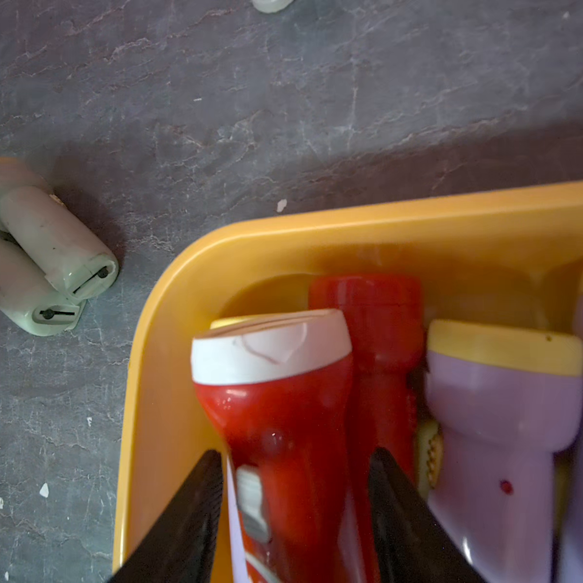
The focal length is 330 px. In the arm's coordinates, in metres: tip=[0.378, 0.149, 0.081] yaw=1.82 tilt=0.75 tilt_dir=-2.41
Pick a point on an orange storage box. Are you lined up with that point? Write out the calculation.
Orange storage box: pixel (495, 251)
Where the gripper would land if lowered vertically: (292, 472)
Gap right in the image ≈ 0.060 m
Gap up in the image ≈ 0.063 m
Image right, in the arm's axes = (cos(yaw), sin(yaw)) = (cos(1.82), sin(1.82)) = (-0.247, 0.969)
Image up, in the arm's axes = (-sin(yaw), cos(yaw)) = (-0.969, -0.247)
Move = gap right × image right + gap up × image up = 0.060 × (-0.247, 0.969) + 0.063 × (-0.969, -0.247) = (-0.076, 0.043) m
New position = tip + move = (0.378, 0.149) + (-0.076, 0.043) = (0.302, 0.192) m
Distance to move = √((-0.076)² + 0.043²) = 0.087 m
Lined up (within 0.02 m)? 0.087 ≥ 0.02, so no
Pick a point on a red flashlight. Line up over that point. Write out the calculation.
Red flashlight: pixel (379, 302)
Where the gripper would land if lowered vertically: (292, 472)
Gap right in the image ≈ 0.023 m
Gap up in the image ≈ 0.049 m
Image right, in the arm's axes = (cos(yaw), sin(yaw)) = (cos(1.82), sin(1.82)) = (-0.247, 0.969)
Image up, in the arm's axes = (-sin(yaw), cos(yaw)) = (-0.969, -0.247)
Move = gap right × image right + gap up × image up = 0.023 × (-0.247, 0.969) + 0.049 × (-0.969, -0.247) = (-0.053, 0.010) m
New position = tip + move = (0.378, 0.149) + (-0.053, 0.010) = (0.325, 0.159) m
Distance to move = √((-0.053)² + 0.010²) = 0.054 m
Already lined up (within 0.02 m)? 0.054 ≥ 0.02, so no
